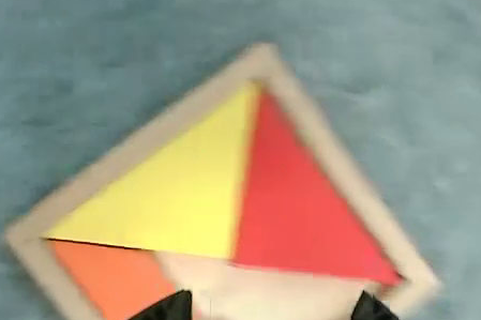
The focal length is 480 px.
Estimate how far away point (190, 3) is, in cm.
19.0
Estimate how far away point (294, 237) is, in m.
0.18
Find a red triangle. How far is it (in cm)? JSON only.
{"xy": [297, 226], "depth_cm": 18.5}
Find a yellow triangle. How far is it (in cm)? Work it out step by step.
Location: (178, 201)
Edge pixels: (149, 157), (222, 257)
Apparent size = sqrt((222 - 149)^2 + (257 - 157)^2) = 124 px
Real size ≈ 4.7 cm
Distance from the camera = focal length * real size / apparent size = 480 * 4.7 / 124 = 18.2 cm
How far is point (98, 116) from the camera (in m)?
0.19
